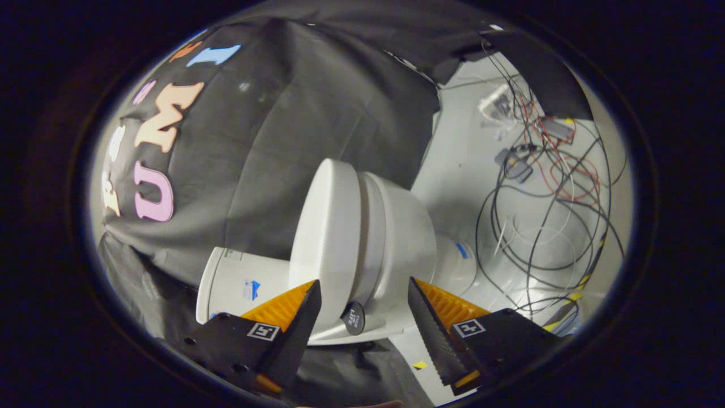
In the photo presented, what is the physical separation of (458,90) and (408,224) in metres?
0.794

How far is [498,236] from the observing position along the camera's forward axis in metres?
0.334

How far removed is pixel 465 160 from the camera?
0.500 m

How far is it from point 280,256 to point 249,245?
0.147 metres

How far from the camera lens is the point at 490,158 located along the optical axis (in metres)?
0.408

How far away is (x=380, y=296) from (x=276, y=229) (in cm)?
62.9

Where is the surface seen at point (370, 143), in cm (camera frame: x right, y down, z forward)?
(1.6, -30.9, 69.2)

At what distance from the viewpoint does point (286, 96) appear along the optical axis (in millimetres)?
538

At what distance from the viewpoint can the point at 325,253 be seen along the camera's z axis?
154mm

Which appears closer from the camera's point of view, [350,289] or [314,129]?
[350,289]

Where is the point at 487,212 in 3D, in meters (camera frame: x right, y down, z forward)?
(0.294, 0.003, 0.383)

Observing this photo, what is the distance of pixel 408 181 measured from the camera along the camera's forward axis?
2.515 ft

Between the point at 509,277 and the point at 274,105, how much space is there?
93.2cm

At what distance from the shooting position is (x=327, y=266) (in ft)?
0.498

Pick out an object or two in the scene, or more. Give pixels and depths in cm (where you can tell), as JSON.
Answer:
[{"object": "black cloth wall", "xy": [294, 113], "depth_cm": 57.8}, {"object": "white ceramic bowl", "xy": [405, 226], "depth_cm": 20.4}, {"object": "white floor", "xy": [453, 187], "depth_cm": 52.6}, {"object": "toilet", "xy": [362, 238]}]

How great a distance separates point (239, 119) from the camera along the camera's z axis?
1.640 feet

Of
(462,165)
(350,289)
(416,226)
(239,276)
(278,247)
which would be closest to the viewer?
(350,289)

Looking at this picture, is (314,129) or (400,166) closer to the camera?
(314,129)
